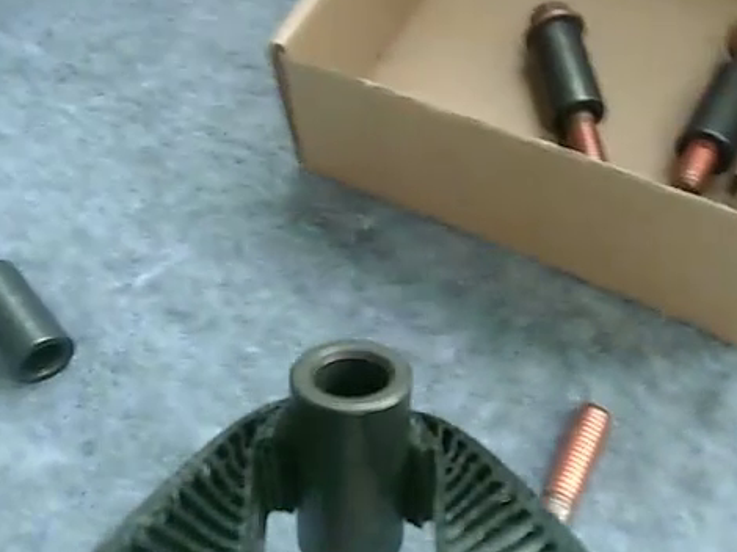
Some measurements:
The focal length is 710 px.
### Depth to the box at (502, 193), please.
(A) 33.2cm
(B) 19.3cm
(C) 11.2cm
B

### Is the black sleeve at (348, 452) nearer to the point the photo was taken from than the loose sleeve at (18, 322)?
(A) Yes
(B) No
A

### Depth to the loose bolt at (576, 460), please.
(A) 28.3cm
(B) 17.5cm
B

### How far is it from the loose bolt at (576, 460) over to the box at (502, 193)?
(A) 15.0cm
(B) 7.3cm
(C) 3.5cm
B

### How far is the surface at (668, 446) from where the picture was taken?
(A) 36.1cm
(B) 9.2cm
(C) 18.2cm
C

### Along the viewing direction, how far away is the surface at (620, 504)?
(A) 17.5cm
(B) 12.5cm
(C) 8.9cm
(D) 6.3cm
A

